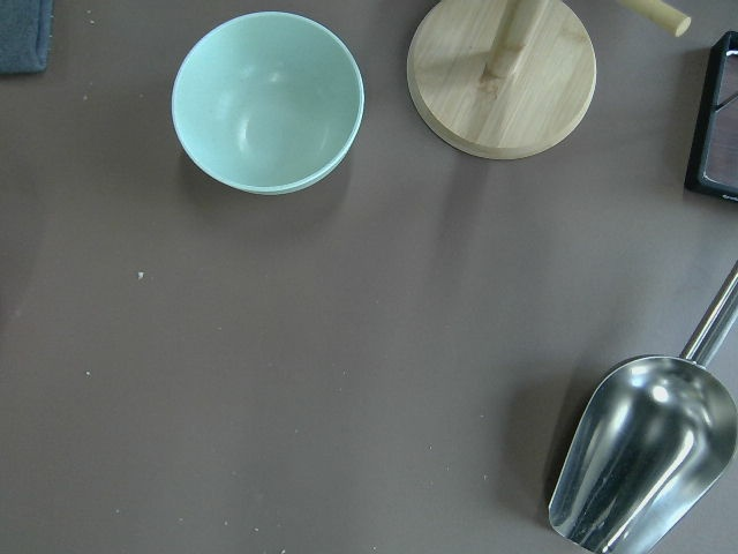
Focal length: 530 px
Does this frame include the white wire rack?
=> nope
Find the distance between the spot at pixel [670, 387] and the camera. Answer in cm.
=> 36.7cm, roughly.
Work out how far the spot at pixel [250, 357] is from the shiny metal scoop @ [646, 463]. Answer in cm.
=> About 28.9cm, straight-line.
